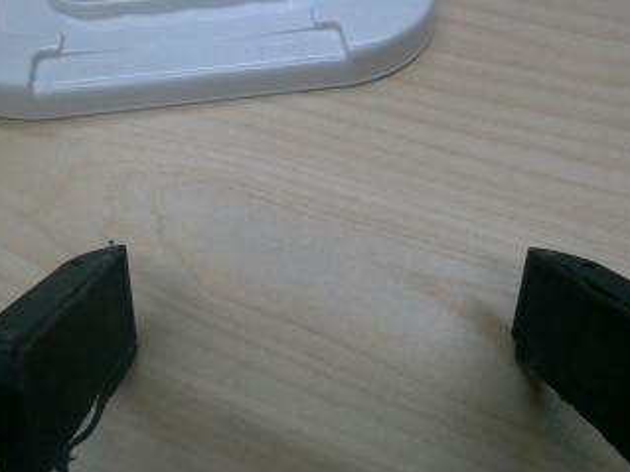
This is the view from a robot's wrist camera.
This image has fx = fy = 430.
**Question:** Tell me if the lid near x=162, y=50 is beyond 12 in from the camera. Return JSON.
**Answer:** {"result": false}

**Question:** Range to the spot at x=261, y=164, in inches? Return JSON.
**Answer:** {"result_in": 4.8}

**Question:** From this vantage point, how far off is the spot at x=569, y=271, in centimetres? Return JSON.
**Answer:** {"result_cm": 7.6}

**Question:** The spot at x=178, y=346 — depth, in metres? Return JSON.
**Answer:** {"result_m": 0.096}

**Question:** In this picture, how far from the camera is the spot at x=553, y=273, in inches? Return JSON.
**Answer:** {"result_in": 3.1}

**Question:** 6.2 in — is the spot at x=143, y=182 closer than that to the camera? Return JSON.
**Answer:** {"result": true}

